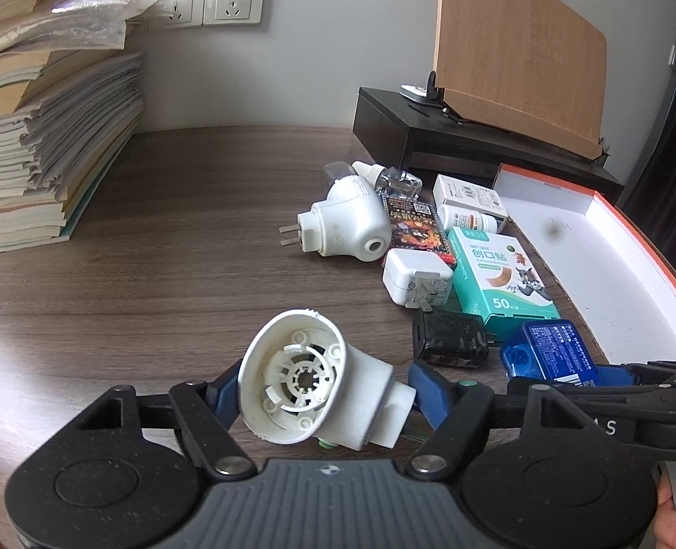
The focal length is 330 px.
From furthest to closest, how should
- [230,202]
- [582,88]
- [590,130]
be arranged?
[590,130]
[582,88]
[230,202]

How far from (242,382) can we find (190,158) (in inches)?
13.49

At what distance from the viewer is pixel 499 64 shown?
0.357 m

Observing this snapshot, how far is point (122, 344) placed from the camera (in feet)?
0.568

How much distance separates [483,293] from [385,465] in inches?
7.10

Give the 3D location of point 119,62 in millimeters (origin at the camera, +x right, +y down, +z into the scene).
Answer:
(-258, -259, 274)

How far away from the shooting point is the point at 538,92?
1.270 feet

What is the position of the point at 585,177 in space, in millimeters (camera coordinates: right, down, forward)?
(396, -161, 410)

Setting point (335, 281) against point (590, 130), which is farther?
point (590, 130)

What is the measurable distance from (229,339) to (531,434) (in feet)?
0.561

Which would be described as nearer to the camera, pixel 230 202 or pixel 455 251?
pixel 455 251

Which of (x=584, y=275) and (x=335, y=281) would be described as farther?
(x=584, y=275)

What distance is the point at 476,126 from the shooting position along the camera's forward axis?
39.3cm

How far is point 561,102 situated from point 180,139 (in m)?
0.595

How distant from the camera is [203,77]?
0.406 meters

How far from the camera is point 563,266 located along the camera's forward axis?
315mm

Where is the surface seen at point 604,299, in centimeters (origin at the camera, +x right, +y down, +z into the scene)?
(29.8, 2.3, 28.4)

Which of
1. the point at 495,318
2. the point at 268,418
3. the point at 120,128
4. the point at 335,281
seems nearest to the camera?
the point at 268,418

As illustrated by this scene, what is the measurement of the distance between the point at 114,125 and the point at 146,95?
0.446 feet

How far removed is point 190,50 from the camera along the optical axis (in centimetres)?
37.2

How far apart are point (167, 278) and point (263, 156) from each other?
0.225m

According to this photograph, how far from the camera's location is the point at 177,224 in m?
0.267

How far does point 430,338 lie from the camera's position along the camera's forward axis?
0.622ft
